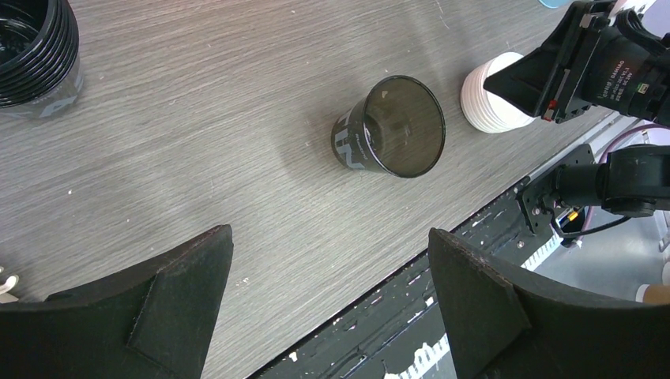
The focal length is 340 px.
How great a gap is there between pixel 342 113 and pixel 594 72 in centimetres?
22.7

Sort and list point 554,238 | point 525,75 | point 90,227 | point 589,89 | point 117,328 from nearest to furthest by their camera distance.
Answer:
point 117,328 → point 90,227 → point 589,89 → point 525,75 → point 554,238

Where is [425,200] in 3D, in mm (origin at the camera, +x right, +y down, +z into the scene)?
(111, 11, 420)

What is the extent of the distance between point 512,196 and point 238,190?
0.387 meters

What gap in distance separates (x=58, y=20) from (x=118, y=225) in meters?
0.163

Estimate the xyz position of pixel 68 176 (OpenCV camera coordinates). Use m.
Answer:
(-0.207, -0.012, 0.263)

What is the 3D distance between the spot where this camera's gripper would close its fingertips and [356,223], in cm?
22.9

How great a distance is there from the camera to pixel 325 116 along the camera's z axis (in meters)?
0.362

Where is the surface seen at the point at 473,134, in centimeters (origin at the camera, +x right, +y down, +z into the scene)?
(18.8, -7.7, 46.1)

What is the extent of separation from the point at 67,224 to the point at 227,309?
0.146 m

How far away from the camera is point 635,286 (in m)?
0.641

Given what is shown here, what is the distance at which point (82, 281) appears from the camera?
0.869 ft

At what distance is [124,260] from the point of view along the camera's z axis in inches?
10.94

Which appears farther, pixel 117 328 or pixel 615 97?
pixel 615 97

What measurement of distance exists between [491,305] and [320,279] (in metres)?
0.279

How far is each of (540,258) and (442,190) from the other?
0.220 metres

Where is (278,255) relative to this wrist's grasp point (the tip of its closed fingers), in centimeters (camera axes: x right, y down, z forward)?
(-5.3, 4.5, 18.7)

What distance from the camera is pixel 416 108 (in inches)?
12.66

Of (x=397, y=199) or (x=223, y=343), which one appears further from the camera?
(x=397, y=199)

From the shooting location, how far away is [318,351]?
351mm

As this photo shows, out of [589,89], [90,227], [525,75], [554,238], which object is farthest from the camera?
[554,238]

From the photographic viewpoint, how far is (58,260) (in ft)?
0.848

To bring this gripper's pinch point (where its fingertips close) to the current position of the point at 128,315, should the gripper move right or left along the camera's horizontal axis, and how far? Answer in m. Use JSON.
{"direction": "left", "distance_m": 0.043}

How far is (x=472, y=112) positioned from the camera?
0.428 metres

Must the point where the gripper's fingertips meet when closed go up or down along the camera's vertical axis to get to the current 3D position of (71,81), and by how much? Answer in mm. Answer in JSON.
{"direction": "up", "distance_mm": 87}

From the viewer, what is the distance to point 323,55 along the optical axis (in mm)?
363

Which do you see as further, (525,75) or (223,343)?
(525,75)
